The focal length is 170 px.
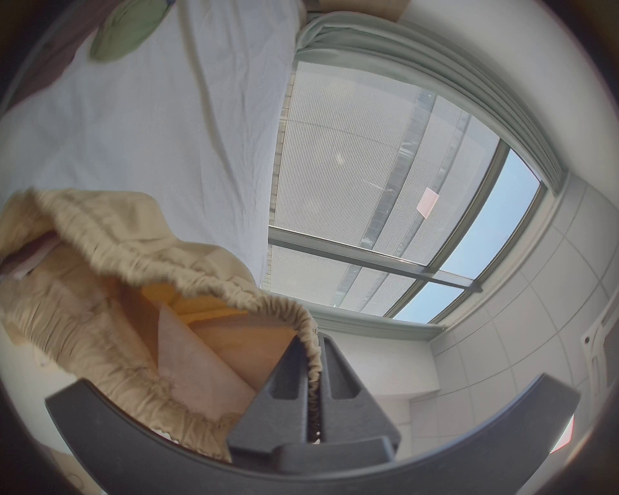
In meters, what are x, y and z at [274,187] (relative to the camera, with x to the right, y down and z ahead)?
(-0.265, -0.466, 1.240)

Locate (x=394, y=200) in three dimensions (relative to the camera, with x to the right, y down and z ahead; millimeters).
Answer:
(661, -370, 1190)

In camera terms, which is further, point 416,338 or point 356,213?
point 416,338

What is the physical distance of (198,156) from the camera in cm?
35.3

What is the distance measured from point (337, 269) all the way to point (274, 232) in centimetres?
67.9

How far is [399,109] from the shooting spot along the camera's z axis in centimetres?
78.6

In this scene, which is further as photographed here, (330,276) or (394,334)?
(394,334)

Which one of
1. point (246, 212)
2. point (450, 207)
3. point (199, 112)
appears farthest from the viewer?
point (450, 207)

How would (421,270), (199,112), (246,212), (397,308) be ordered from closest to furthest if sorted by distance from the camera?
(199,112) < (246,212) < (421,270) < (397,308)

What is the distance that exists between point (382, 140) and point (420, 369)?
2.812 meters

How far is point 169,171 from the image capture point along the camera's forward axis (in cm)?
28.0

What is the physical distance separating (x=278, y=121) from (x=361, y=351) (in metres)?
2.478

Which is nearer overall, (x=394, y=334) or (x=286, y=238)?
(x=286, y=238)

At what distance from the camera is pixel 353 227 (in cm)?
138.7

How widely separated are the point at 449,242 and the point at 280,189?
63.30 inches

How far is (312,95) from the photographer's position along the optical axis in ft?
2.684

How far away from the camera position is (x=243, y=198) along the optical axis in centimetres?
71.8

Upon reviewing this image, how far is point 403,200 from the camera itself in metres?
1.176

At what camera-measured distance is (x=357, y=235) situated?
1433 millimetres

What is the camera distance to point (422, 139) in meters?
0.875

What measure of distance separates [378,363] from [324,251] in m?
1.701

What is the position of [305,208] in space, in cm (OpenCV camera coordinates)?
(-2.9, -31.8, 132.9)

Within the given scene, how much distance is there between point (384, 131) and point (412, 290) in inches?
64.50
